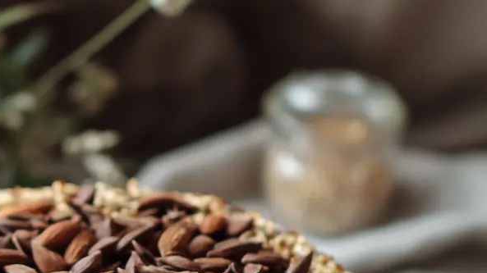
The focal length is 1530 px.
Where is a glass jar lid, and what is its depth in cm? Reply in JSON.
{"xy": [336, 103], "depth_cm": 75.1}
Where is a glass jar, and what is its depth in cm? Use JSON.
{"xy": [330, 149], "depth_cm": 72.9}
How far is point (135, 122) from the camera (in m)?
0.881
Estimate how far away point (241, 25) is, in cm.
87.1
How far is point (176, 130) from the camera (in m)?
0.884
